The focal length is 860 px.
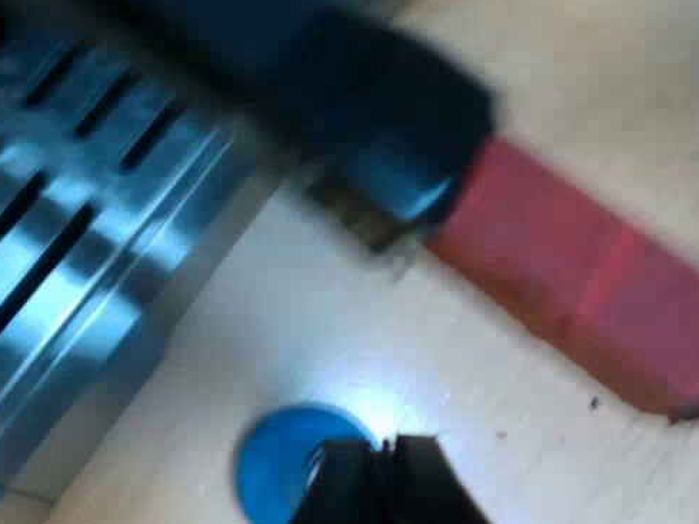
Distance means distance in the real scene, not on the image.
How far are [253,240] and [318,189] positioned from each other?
0.192 meters

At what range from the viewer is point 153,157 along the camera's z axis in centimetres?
25.3

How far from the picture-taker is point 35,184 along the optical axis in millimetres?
245

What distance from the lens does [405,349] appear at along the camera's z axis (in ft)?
1.028

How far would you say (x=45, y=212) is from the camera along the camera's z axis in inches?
9.59

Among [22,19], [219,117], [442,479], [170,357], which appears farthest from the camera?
[170,357]

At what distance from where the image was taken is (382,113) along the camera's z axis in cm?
11.5

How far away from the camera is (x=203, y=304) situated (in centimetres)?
30.3

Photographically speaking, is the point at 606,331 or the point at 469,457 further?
the point at 469,457

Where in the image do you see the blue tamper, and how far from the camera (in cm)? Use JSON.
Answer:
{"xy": [273, 470], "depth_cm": 27.5}

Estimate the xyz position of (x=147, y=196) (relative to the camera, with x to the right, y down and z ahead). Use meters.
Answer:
(-0.058, -0.019, 0.251)

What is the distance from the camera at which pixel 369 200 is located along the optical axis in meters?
0.115

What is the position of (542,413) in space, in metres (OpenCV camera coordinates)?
(0.071, 0.056, 0.317)

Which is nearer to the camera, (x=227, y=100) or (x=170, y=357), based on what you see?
(x=227, y=100)

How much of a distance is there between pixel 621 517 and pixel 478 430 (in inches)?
2.45

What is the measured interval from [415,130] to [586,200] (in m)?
0.027

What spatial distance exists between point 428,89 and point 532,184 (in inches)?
0.78

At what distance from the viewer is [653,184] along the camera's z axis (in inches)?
13.71
